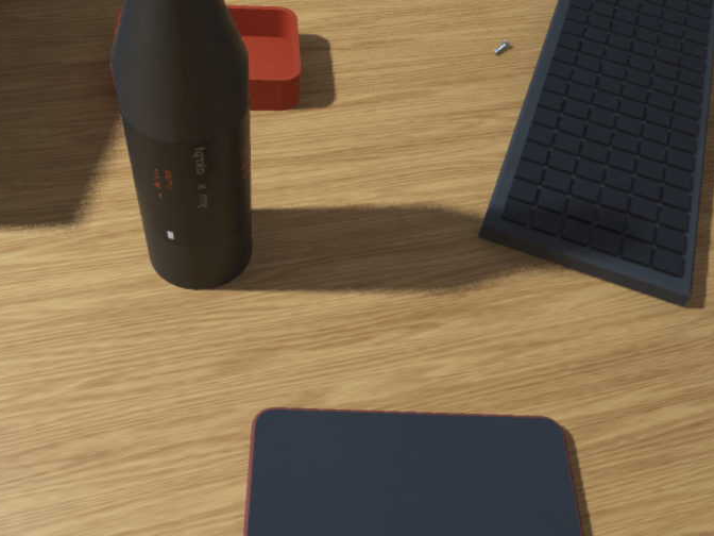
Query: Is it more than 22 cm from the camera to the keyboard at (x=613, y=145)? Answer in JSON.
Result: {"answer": true}
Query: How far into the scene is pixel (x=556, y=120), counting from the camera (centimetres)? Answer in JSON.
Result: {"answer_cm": 51.8}
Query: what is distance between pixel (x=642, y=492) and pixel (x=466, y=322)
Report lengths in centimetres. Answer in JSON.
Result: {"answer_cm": 12.7}
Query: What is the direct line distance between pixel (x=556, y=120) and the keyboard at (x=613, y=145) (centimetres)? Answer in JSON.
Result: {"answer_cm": 4.2}
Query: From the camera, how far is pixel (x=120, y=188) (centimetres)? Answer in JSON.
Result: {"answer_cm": 46.4}
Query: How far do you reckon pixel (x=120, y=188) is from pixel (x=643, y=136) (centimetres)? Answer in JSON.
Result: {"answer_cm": 35.2}
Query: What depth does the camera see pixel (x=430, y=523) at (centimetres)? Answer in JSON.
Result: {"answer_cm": 35.1}
